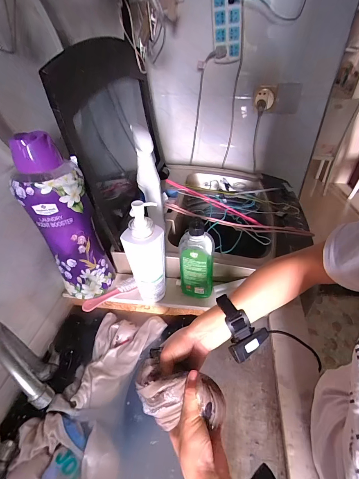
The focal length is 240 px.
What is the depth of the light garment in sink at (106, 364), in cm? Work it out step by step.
Opposite edges: (47, 410), (165, 322)
Physical span ≈ 31.6 cm
Span in the image = √((165 - 47)² + (410 - 322)²) = 147 px
Depth = focal length · physical span / span in the image = 240 · 31.6 / 147 = 51.6 cm
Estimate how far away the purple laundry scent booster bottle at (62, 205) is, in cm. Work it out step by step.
Opposite edges: (24, 132), (95, 297)
Physical span ≈ 35.3 cm
Span in the image = √((95 - 24)² + (297 - 132)²) = 180 px
Depth = focal length · physical span / span in the image = 240 · 35.3 / 180 = 47.1 cm
